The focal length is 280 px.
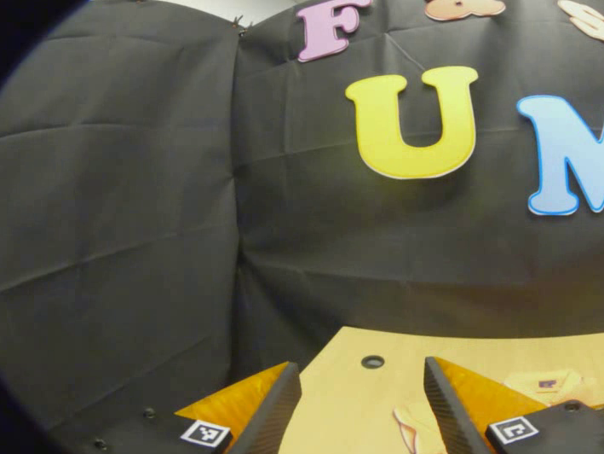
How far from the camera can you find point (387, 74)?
0.738 meters

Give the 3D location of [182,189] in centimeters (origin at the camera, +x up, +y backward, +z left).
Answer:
(15.9, -95.9, 45.8)

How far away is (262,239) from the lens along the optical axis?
39.91 inches

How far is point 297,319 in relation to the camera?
93.6 centimetres

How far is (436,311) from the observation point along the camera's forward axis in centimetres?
63.7

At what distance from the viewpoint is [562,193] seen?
416mm

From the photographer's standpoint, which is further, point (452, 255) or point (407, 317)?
point (407, 317)

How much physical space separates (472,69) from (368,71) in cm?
35.5

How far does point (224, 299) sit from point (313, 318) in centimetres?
35.4

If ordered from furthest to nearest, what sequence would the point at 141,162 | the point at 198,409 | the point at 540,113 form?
the point at 141,162
the point at 540,113
the point at 198,409

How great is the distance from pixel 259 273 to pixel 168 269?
0.349 m

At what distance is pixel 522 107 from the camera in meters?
0.465

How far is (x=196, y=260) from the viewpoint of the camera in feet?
3.092

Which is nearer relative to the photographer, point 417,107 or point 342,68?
point 417,107

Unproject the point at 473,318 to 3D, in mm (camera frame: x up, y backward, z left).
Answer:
(-280, -580, -444)

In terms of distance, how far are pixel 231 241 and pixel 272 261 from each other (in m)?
0.214

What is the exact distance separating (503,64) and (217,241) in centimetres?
119.3

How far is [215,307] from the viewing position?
95.0 centimetres

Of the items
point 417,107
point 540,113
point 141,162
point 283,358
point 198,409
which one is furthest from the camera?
point 283,358

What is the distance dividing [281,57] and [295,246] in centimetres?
97.4

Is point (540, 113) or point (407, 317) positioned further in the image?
point (407, 317)

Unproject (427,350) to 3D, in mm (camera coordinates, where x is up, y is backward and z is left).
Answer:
(-373, -595, -315)

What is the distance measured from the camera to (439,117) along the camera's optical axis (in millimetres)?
642
